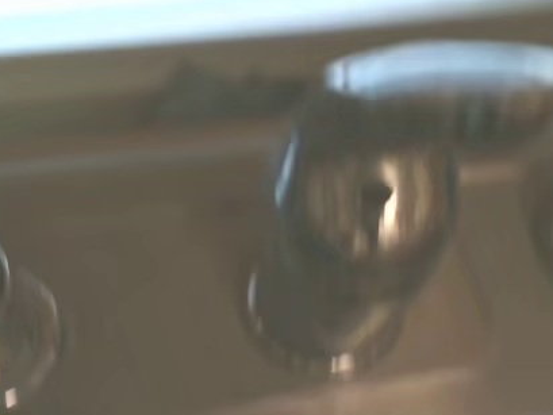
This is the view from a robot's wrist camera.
How far are the surface at <207, 381> and the surface at <173, 253> from each other? 2.7 inches
How far does the surface at <173, 253> lie from the point of view of this shot? 16.7 inches
How far off is the surface at <175, 283> from whoever took this picture? 16.5 inches
What's the camera depth reading for the surface at <207, 381>? 15.8 inches
Is the camera more than 8 inches away from the surface at <214, 288>? (Y/N) Y
I'm wondering how far the surface at <214, 288> is from the surface at <175, 283>. 0.8 inches
